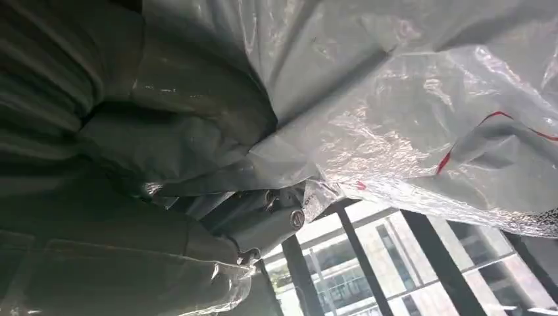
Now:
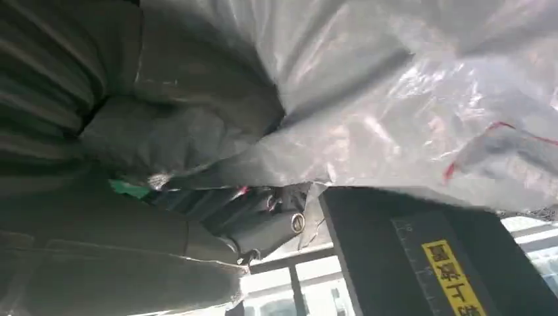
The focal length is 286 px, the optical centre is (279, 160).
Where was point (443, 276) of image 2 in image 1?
out of view
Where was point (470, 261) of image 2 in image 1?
out of view
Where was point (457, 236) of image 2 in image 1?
out of view
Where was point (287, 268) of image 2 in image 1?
[335, 214]
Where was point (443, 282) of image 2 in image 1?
out of view
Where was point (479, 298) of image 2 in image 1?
out of view
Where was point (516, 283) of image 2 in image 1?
out of view
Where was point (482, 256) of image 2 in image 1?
out of view
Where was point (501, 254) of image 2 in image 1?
out of view
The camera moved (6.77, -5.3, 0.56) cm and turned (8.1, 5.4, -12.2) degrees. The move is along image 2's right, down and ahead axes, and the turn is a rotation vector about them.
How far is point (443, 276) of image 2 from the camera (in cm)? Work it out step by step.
Same point in image 1: out of view, so can't triangulate
Depth ≈ 23.5 cm
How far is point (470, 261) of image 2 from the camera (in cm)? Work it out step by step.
Same point in image 1: out of view, so can't triangulate
Depth ≈ 24.1 cm
